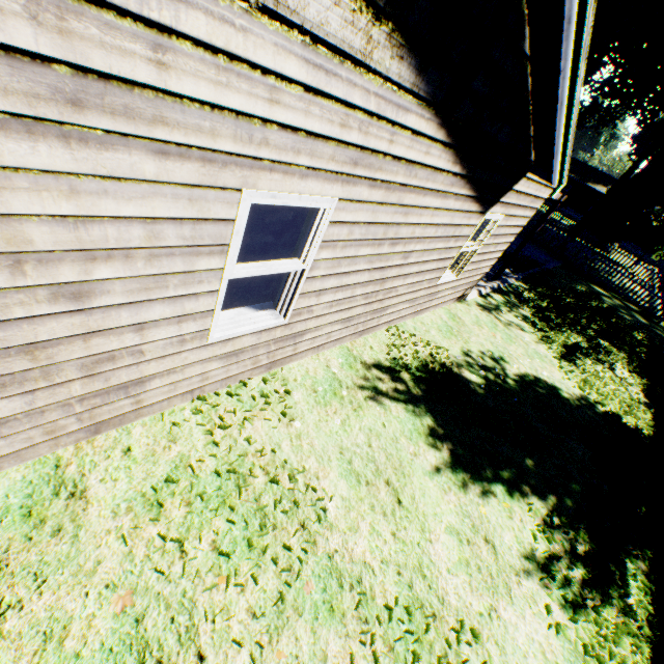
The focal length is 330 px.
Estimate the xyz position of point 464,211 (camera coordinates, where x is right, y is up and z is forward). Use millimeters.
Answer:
(2089, 1908, 5242)

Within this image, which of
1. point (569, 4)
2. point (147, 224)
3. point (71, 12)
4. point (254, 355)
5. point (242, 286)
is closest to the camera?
point (71, 12)

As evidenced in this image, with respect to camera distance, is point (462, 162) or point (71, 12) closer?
point (71, 12)

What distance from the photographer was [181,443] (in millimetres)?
3488

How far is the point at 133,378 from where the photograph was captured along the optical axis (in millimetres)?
3004

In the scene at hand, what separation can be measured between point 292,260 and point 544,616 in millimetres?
6710

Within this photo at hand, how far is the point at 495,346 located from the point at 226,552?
7.33 m

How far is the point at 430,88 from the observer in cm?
292

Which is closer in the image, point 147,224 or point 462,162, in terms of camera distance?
point 147,224

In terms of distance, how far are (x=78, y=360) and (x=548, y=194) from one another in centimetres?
935

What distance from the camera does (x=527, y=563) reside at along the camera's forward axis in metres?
4.05

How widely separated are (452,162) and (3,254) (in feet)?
13.9

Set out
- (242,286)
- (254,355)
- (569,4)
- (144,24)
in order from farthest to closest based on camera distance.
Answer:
(242,286) > (254,355) > (569,4) > (144,24)

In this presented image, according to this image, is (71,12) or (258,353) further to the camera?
(258,353)

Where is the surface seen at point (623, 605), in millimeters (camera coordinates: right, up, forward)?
(3585, -3368, 4090)

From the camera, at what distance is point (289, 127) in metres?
2.30

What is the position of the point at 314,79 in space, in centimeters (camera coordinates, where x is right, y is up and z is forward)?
(-11, 166, 219)

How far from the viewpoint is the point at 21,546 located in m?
2.48

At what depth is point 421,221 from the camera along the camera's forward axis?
4.55 meters

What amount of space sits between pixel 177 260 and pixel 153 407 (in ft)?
6.00

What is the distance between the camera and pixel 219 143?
6.80 feet

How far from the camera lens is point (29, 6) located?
1.26m

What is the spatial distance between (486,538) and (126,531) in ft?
12.9
